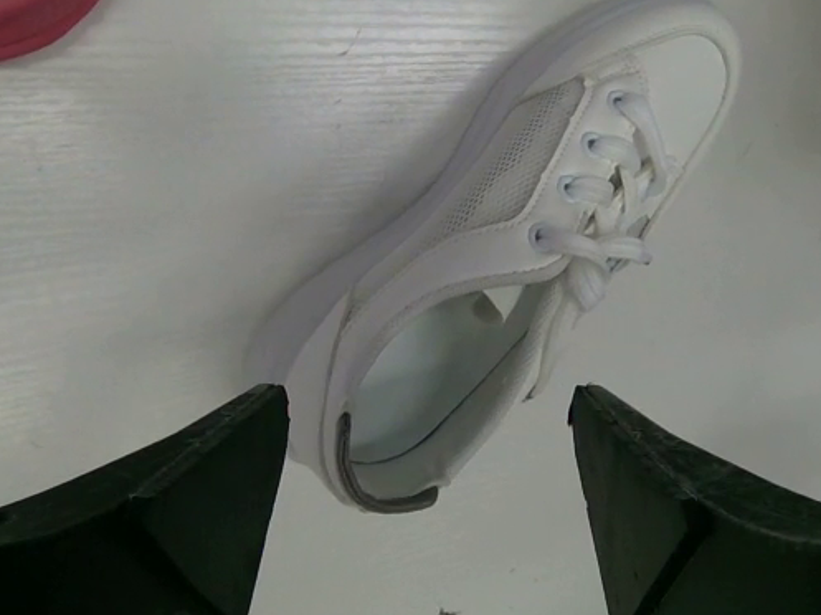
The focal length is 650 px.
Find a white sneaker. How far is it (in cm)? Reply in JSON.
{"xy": [433, 328], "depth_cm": 27.1}
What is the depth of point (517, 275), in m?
0.196
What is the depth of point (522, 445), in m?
0.318
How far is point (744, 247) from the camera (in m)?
0.341
